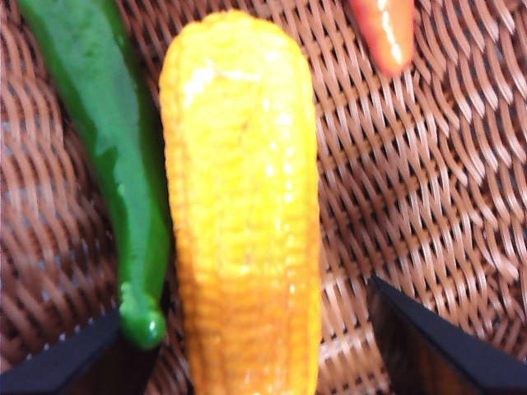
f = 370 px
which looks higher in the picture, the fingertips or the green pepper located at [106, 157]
the green pepper located at [106, 157]
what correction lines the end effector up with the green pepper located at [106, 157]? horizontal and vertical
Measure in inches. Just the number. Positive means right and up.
[-2.0, 1.7]
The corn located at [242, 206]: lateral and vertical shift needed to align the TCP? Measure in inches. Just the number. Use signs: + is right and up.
[-0.3, 1.3]
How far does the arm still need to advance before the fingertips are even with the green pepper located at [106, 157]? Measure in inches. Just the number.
0.3
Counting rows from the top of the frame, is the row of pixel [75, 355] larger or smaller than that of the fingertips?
larger
